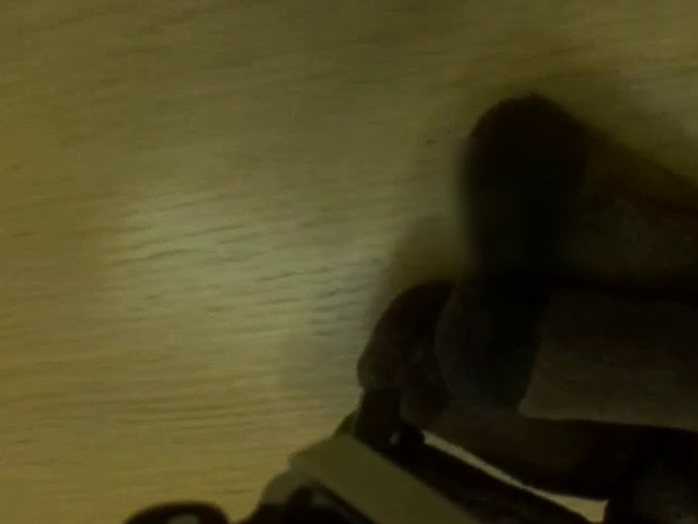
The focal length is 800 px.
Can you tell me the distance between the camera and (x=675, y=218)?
15.1cm

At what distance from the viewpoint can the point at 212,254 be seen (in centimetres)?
19.0

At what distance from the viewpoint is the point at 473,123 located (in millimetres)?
157

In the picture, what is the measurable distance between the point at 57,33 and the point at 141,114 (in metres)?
0.020

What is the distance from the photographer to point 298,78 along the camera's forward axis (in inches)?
6.32

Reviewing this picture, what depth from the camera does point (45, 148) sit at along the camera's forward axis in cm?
18.3

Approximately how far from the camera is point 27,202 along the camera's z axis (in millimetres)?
192

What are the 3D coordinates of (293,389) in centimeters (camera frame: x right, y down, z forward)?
(-1.4, 3.3, 20.9)

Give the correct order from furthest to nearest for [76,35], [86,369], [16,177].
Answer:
1. [86,369]
2. [16,177]
3. [76,35]

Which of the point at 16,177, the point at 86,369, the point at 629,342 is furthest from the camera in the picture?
the point at 86,369

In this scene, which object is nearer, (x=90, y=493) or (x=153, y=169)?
(x=153, y=169)

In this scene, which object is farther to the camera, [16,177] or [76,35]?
[16,177]

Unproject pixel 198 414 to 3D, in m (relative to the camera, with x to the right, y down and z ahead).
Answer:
(-0.039, 0.041, 0.221)

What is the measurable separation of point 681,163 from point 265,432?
0.128 metres

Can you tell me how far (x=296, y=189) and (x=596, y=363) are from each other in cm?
7.3

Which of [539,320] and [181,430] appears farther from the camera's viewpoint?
[181,430]

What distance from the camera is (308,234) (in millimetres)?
180

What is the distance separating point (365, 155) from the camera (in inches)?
6.55

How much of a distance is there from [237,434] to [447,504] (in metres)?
0.129

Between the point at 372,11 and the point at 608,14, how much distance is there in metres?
0.043

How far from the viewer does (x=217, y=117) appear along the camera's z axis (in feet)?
0.555

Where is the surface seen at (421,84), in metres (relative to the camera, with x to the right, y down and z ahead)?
(0.014, -0.034, 0.155)

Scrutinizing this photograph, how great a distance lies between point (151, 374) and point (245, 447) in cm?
3.3
